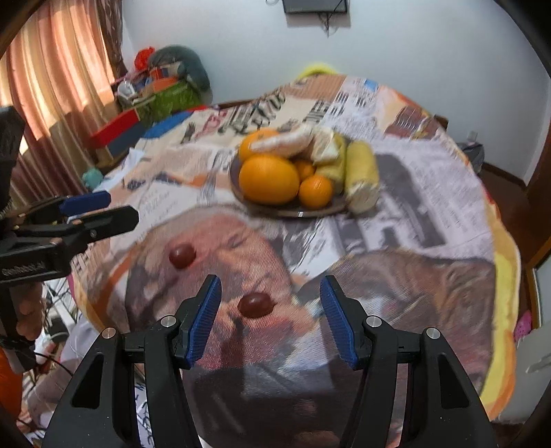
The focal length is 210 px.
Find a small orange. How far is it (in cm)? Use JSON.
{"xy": [316, 190], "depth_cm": 20.7}
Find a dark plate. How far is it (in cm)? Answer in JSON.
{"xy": [293, 209], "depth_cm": 22.1}
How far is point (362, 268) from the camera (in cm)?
17.0
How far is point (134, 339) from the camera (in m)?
0.064
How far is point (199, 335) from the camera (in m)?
0.076
